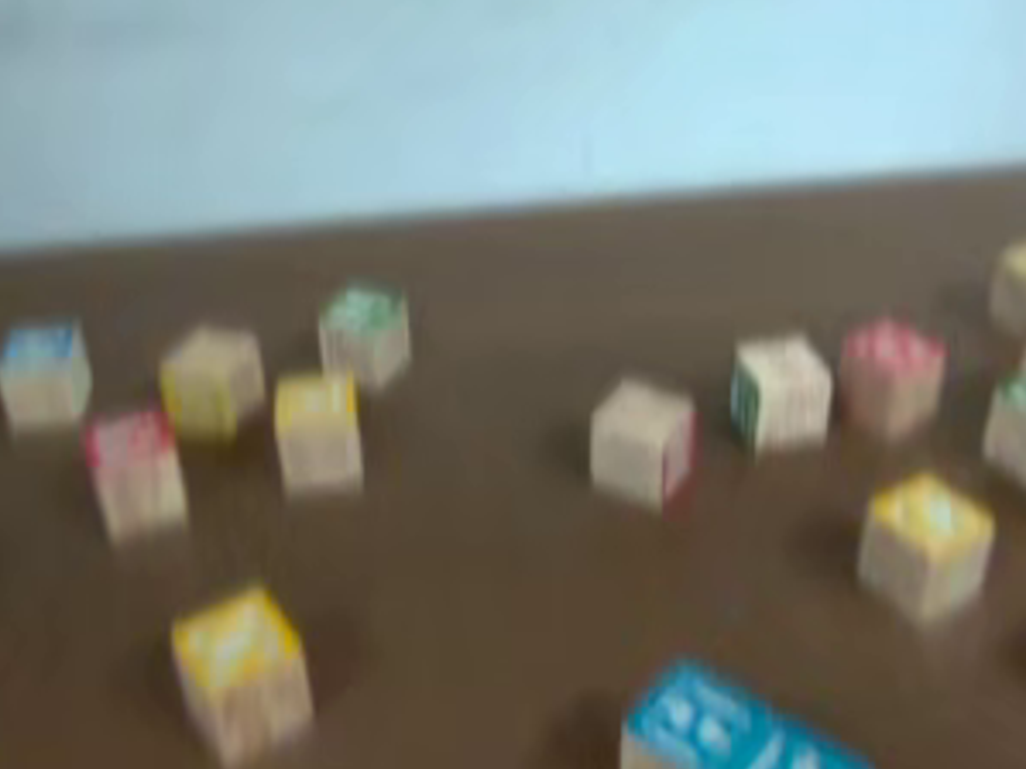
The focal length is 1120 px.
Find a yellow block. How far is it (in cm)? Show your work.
Pixel: (917, 509)
Edge pixels: (885, 491), (978, 542)
Span in the image = √((978 - 885)² + (542 - 491)²) = 106 px
Real span ≈ 3.4 cm
Depth = focal length · real span / span in the image = 1120 · 3.4 / 106 = 35.9 cm
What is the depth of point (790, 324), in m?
0.538
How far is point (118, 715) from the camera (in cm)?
35.0
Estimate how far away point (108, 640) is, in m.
0.377
